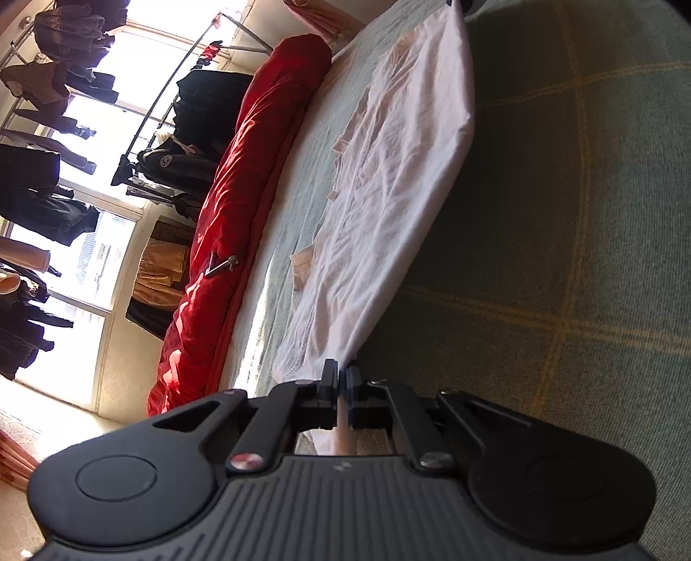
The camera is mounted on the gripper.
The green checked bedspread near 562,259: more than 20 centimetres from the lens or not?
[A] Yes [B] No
B
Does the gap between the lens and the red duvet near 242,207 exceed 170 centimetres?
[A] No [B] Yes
A
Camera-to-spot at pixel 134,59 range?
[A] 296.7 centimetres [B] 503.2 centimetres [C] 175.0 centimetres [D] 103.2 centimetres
C
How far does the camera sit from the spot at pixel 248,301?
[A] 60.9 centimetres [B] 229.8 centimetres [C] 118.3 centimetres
A
